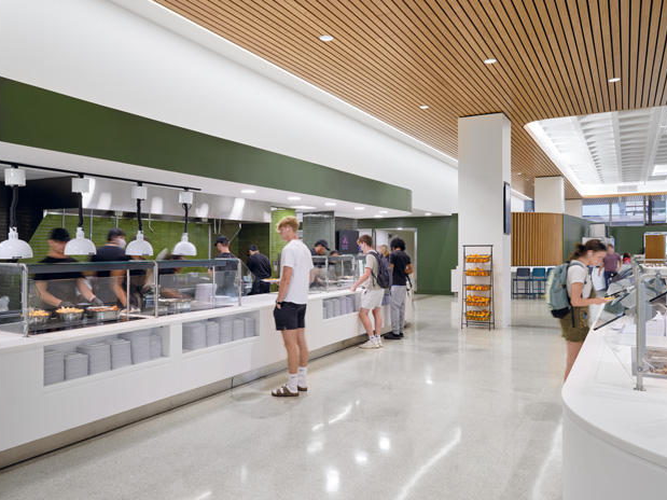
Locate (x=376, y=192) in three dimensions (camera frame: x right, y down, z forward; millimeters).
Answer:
(809, -1082, 9226)

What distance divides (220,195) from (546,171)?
1164cm

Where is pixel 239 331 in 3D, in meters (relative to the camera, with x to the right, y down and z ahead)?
(-0.95, 0.83, 5.00)

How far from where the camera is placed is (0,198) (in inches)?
200

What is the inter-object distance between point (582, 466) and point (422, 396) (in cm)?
293

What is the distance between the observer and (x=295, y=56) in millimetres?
6243

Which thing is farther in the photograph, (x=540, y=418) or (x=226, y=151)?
(x=226, y=151)

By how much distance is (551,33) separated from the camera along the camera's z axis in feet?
18.3

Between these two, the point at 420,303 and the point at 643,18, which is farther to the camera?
the point at 420,303

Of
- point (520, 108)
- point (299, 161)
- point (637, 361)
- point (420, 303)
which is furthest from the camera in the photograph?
point (420, 303)

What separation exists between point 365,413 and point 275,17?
4037 mm

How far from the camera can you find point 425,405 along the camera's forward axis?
175 inches

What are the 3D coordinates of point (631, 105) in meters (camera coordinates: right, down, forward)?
(5.15, -2.50, 8.49)

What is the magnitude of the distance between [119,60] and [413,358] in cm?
482

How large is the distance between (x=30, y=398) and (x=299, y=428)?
1878 mm

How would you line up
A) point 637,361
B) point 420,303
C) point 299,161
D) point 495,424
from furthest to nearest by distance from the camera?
point 420,303, point 299,161, point 495,424, point 637,361

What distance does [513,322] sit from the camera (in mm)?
9613

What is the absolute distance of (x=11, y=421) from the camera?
308 centimetres

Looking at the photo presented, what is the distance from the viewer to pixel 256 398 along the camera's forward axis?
467 cm

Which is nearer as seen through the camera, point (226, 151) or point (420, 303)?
point (226, 151)

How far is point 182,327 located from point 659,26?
594 cm

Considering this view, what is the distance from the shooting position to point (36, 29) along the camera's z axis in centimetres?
428

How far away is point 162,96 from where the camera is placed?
5.53 meters
